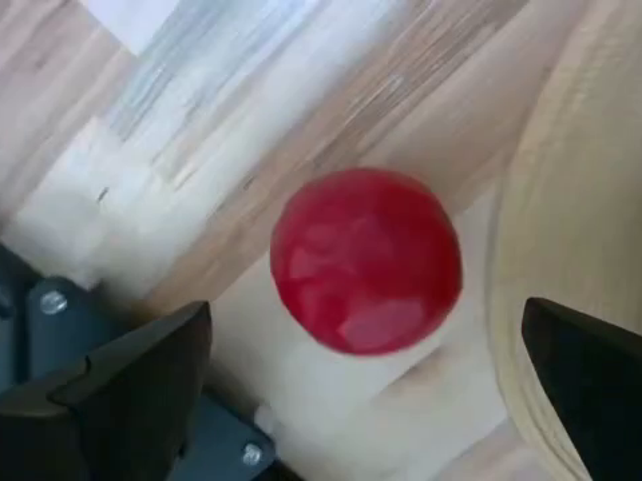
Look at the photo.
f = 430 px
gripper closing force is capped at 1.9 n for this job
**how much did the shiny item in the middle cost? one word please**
unknown

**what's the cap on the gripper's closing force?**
the closing force is capped at 1.9 n.

**How far apart are the spot at pixel x=539, y=86 and the red round fruit at x=367, y=261 in real space, point to point?**
I'd say 4.0 inches.

**Is the distance from the camera to the spot at pixel x=353, y=95 greater than the distance to the red round fruit at x=367, y=261?**
Yes

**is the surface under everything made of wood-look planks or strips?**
yes, it has a wood-grain look in strips of different shades.

**Judge whether the spot at pixel x=186, y=313 lies more than 2.7 inches away from the camera.**
Yes

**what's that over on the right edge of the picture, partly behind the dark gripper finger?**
it's part of a round, light tan wooden-looking object with a curved rim, like a plate or bowl.

